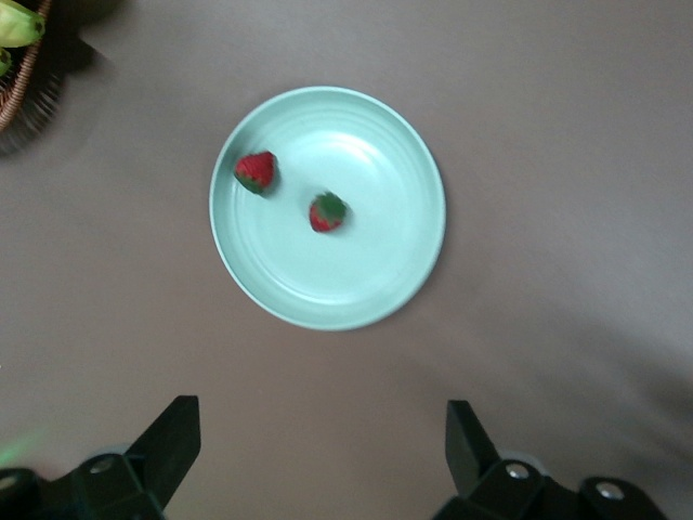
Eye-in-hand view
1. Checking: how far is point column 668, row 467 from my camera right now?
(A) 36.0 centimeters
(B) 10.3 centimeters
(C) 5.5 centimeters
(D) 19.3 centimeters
A
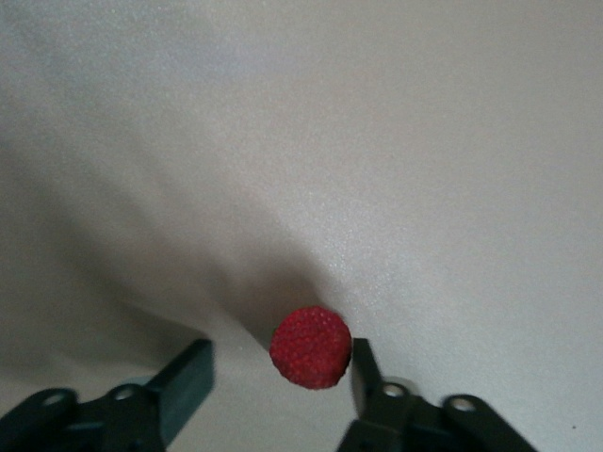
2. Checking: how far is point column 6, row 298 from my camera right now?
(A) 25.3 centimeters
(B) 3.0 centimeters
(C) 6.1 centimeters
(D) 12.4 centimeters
D
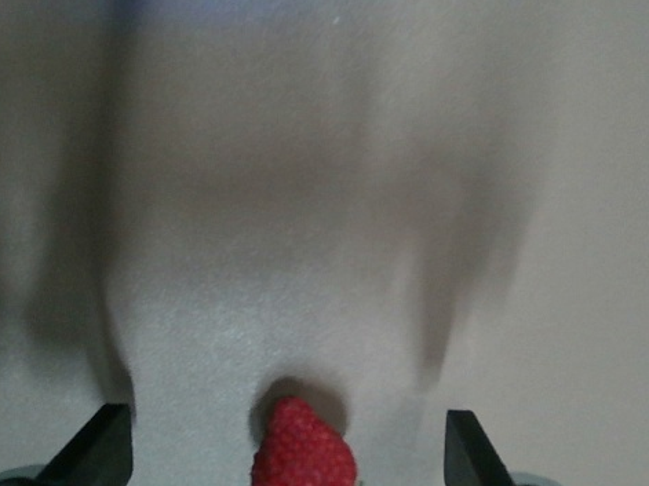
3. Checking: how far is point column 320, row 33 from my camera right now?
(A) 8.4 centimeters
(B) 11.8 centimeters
B
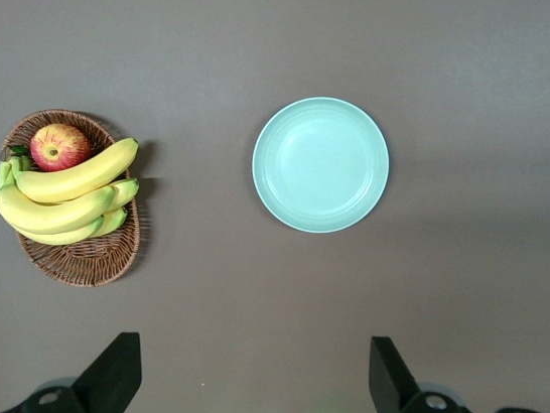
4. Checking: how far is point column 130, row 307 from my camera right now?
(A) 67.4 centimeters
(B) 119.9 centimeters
A
